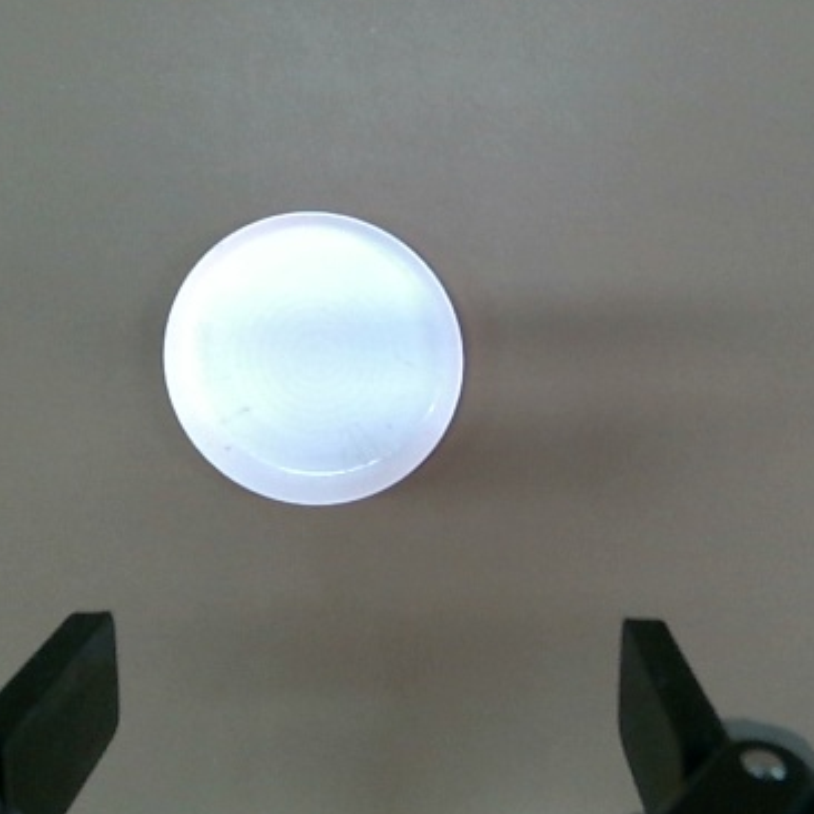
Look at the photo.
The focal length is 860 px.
Operator: Wider than 3.7in? I mean the white plate at (314, 361). True or false?
Robot: true
Operator: Need depth of the white plate at (314, 361) from the camera. Measure in inches.
Robot: 21.5in
